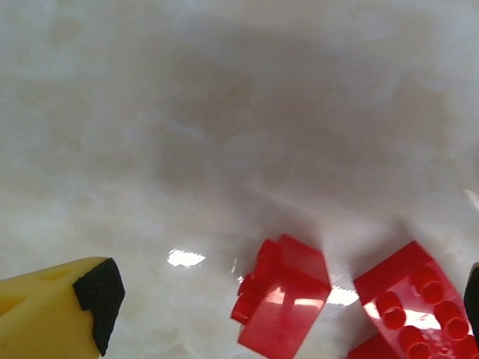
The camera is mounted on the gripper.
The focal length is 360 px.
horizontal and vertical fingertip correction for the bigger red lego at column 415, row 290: 4.4 cm right, 3.1 cm down
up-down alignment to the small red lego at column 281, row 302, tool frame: 2.3 cm down
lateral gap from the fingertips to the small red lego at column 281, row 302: 0.4 cm left
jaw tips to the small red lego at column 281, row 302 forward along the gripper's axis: 1.3 cm
